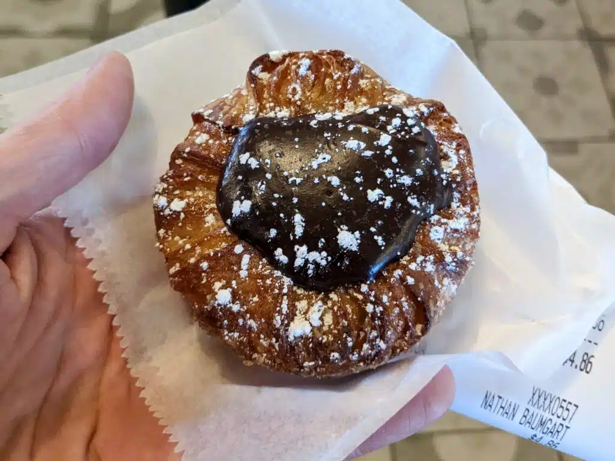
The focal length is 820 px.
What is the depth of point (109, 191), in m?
0.278
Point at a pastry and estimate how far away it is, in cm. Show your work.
Pixel: (318, 215)
Edges: (232, 348), (399, 90)
Size in the image = sqrt((399 - 232)^2 + (348 - 90)^2) = 307 px
Physical size ≈ 9.3 cm
Depth = focal length * physical size / size in the image = 820 * 9.3 / 307 = 24.8 cm
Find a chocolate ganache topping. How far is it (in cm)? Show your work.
Pixel: (333, 191)
Edges: (218, 207), (443, 176)
Size in the image = sqrt((443 - 218)^2 + (207 - 176)^2) = 227 px
Physical size ≈ 6.8 cm
Depth = focal length * physical size / size in the image = 820 * 6.8 / 227 = 24.6 cm
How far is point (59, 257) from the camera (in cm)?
27.2
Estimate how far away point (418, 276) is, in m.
0.244
